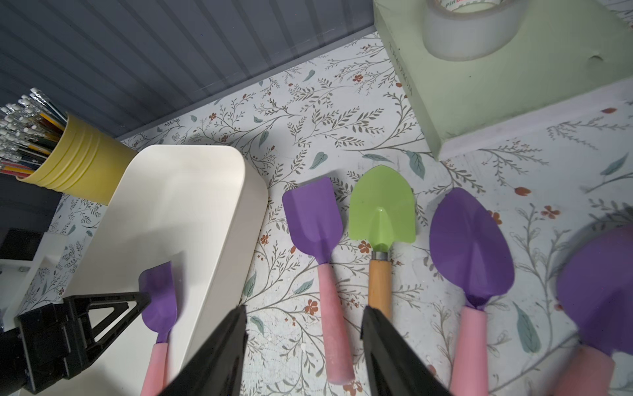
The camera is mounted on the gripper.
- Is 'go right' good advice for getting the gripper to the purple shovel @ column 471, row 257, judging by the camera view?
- yes
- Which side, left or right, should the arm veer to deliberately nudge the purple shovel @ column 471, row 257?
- right
